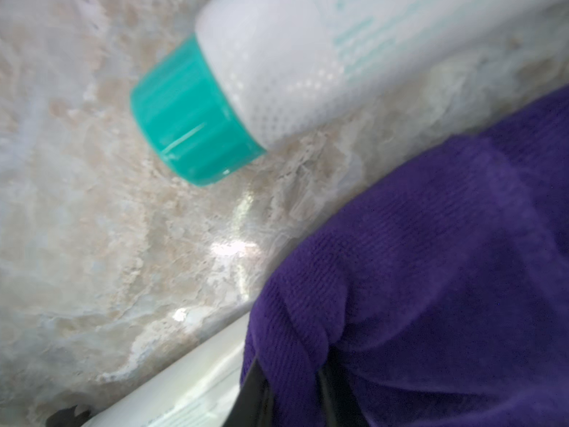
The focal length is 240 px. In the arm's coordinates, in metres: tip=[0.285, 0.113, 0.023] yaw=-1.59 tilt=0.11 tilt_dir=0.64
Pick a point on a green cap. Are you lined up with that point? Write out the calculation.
Green cap: pixel (192, 128)
Spot straight below the gripper: (306, 319)
Error right in the image ~ -0.023 m
Error up in the image ~ 0.079 m
Image right, in the arm's axes = (cos(yaw), sin(yaw)) = (cos(-1.59), sin(-1.59)) = (-0.019, -1.000)
Image up, in the arm's axes = (-sin(yaw), cos(yaw)) = (1.000, -0.019)
Move = error right * image right + error up * image up = -0.023 * (-0.019, -1.000) + 0.079 * (1.000, -0.019) = (0.079, 0.021) m
Target = tip + move = (0.285, 0.113) + (0.079, 0.021) = (0.364, 0.134) m
Distance to move = sqrt(0.079**2 + 0.021**2) = 0.082 m
Lined up (within 0.02 m)? 0.082 >= 0.02, so no
